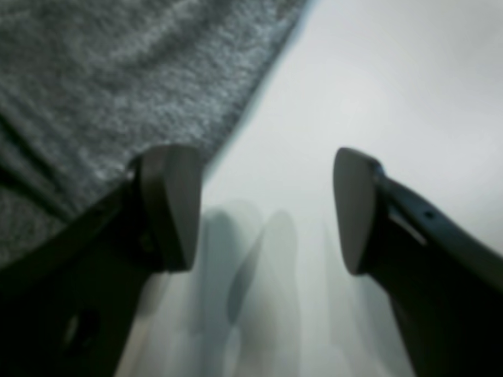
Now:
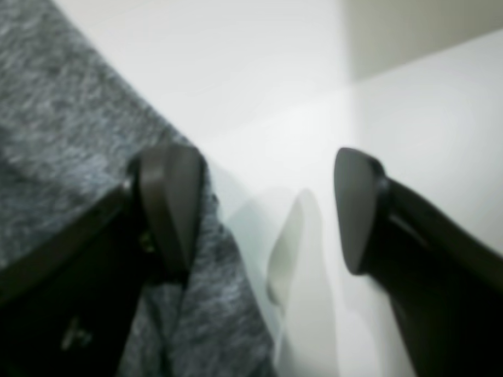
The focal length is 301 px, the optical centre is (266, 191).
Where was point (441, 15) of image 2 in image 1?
out of view
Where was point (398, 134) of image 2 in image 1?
out of view
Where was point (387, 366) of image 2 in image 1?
out of view
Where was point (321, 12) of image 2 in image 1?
out of view
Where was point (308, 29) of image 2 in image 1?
out of view
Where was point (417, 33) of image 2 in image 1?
out of view
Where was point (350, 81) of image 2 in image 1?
out of view
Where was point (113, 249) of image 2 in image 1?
on the gripper
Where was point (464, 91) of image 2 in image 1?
out of view
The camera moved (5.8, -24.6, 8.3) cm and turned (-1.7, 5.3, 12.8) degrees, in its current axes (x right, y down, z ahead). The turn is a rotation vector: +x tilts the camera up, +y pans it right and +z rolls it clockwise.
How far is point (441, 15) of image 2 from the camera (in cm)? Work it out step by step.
Match in image 1: out of view, so can't triangulate
Estimated depth ≈ 16.9 cm
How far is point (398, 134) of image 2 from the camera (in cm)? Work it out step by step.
Match in image 1: out of view, so can't triangulate
Estimated depth ≈ 14.6 cm
